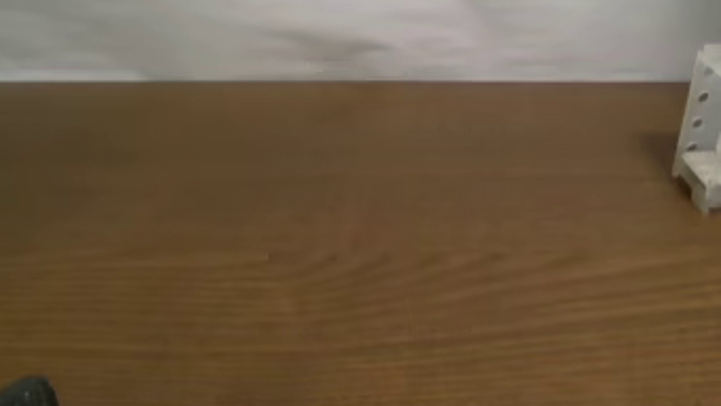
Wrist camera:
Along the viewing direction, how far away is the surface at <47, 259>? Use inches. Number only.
16.8

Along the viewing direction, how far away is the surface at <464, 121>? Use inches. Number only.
22.2

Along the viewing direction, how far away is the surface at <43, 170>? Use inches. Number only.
20.5

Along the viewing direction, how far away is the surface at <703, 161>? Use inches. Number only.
17.4

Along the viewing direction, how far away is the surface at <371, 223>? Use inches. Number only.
17.6

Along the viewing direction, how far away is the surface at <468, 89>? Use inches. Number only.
24.2

